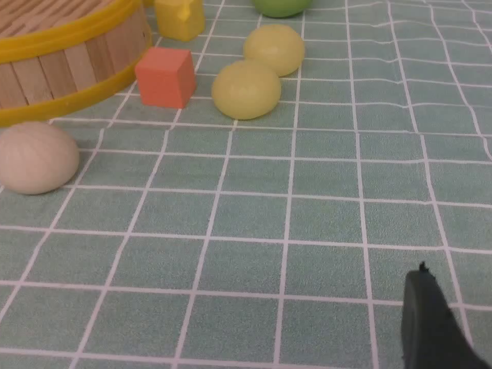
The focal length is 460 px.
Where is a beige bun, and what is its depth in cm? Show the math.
Pixel: (34, 157)
Opposite edges: (26, 122), (41, 193)
Size in the image = sqrt((41 - 26)**2 + (193 - 122)**2) = 73 px
Real size ~ 4.9 cm
Distance = focal length * real size / size in the image = 460 * 4.9 / 73 = 30.9 cm
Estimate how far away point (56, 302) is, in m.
0.26
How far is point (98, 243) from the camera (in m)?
0.29
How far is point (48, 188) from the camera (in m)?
0.32
